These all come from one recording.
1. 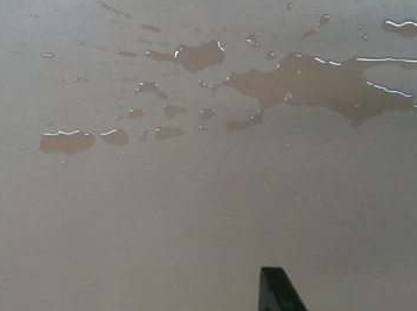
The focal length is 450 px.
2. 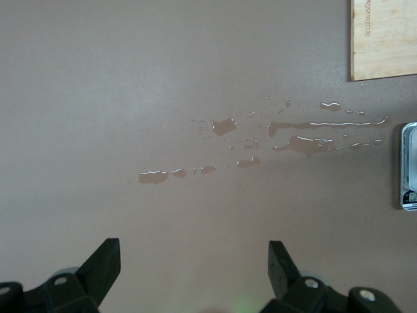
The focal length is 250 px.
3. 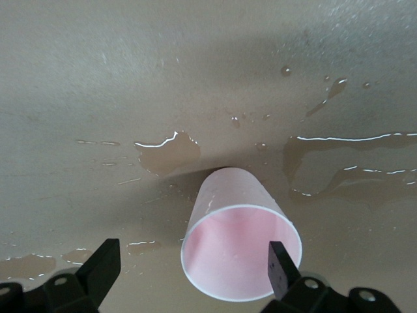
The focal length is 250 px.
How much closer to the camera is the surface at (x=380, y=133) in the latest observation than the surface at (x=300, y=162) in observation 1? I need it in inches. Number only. 15.3
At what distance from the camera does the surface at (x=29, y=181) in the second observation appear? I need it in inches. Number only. 24.7
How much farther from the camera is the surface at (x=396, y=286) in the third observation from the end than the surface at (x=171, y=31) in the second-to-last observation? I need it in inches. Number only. 5.4
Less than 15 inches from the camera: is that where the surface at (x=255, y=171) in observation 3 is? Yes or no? Yes.
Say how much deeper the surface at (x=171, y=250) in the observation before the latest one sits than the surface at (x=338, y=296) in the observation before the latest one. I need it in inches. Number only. 21.4
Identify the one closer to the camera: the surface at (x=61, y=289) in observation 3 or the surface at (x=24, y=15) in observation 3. surface at (x=61, y=289) in observation 3
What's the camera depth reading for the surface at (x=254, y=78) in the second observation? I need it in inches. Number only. 21.7
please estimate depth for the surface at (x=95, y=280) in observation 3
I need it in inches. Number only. 4.8
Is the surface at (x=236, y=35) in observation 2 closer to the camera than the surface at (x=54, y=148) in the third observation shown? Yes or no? No.
